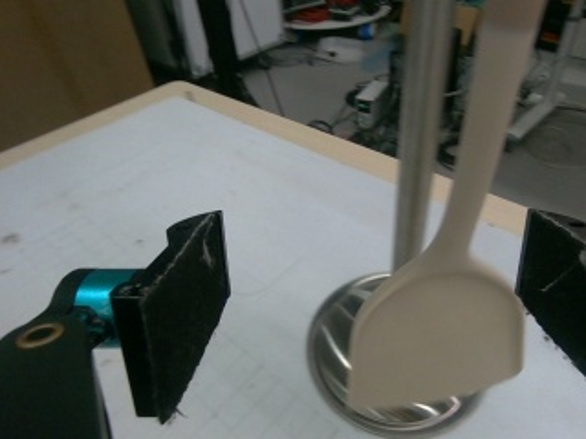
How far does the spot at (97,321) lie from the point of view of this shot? Its depth is about 7.2cm.
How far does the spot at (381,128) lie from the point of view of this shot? Its depth is about 181.2cm.
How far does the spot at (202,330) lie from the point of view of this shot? Its depth is about 8.8cm.
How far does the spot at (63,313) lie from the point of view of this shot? Its depth is about 7.2cm.
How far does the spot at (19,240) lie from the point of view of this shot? Its depth is about 48.2cm.
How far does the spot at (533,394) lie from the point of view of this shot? Its depth is about 27.4cm.
